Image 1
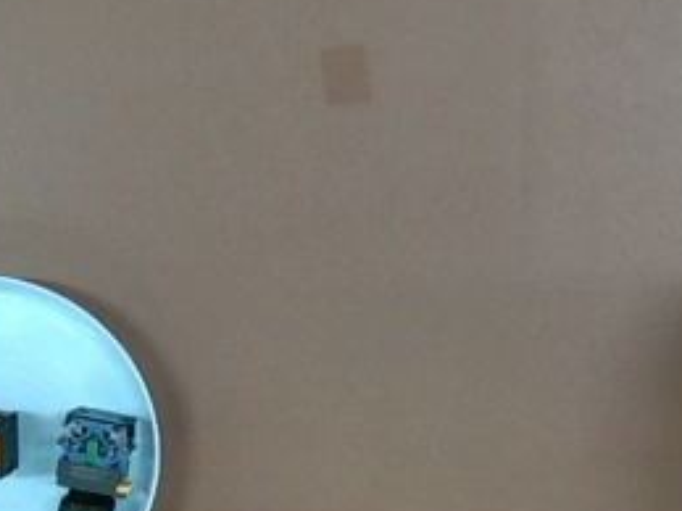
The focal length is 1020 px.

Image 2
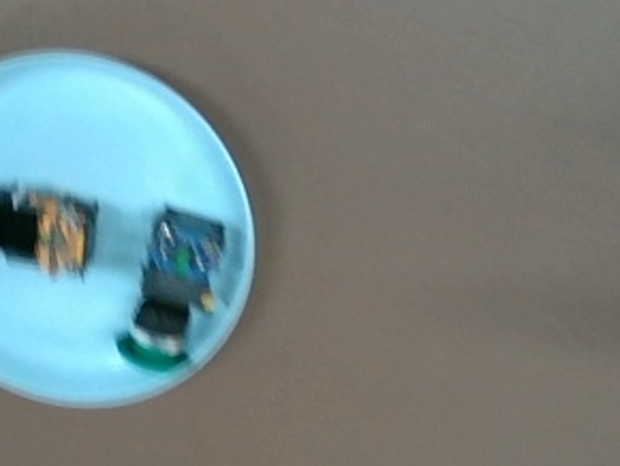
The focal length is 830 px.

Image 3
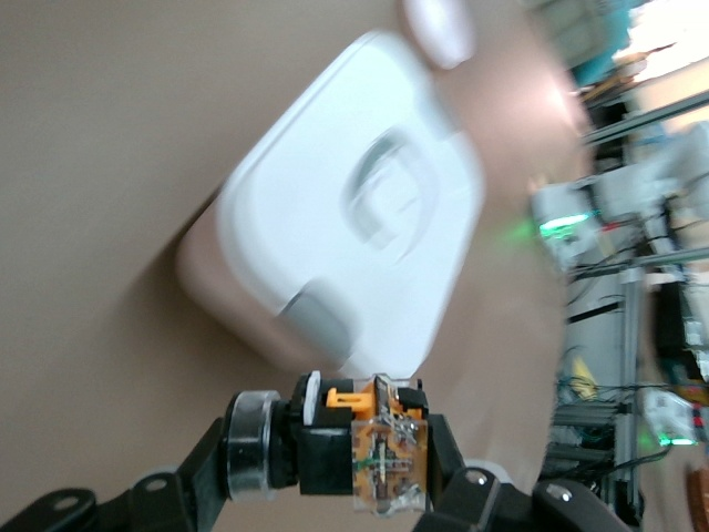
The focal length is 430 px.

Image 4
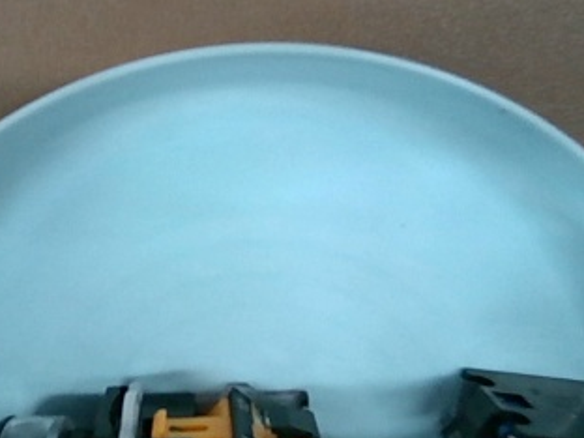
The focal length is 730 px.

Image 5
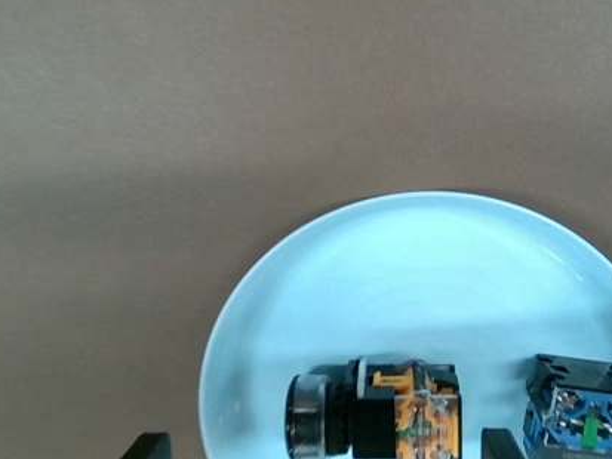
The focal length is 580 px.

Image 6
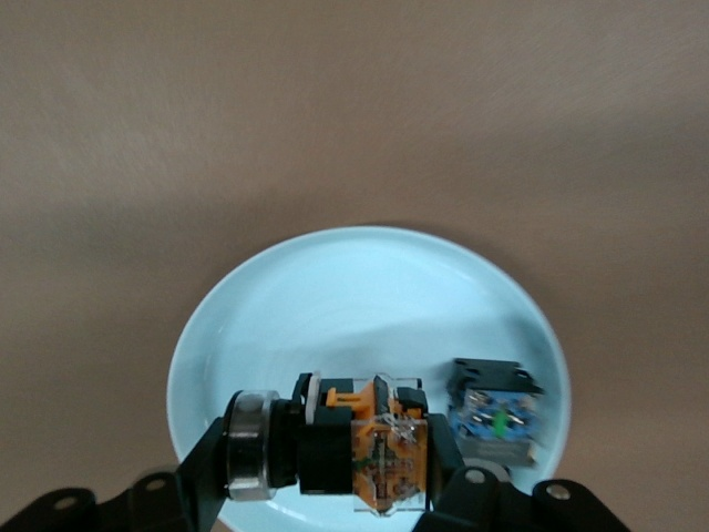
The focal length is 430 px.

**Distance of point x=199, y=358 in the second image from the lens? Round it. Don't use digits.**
forty-two centimetres

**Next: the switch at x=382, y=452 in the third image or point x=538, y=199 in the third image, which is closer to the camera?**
the switch at x=382, y=452 in the third image

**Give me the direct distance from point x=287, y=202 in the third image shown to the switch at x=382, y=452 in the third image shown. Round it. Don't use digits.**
twenty-three centimetres

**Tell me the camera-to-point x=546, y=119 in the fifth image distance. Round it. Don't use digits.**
twenty-one centimetres

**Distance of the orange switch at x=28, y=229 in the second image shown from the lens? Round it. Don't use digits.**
thirty-eight centimetres

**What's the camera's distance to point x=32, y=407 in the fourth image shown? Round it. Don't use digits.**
fifteen centimetres

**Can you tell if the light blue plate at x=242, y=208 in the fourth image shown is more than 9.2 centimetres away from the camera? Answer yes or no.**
yes

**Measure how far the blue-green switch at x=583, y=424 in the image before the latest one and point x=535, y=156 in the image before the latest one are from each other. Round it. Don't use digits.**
ten centimetres

